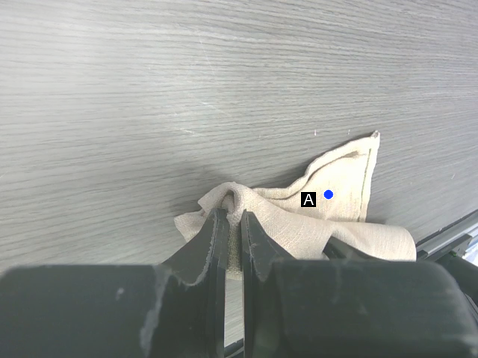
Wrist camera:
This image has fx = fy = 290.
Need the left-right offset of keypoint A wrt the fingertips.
From here, 6.9 cm to the right.

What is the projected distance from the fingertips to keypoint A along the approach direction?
Keypoint A is 4.7 cm ahead.

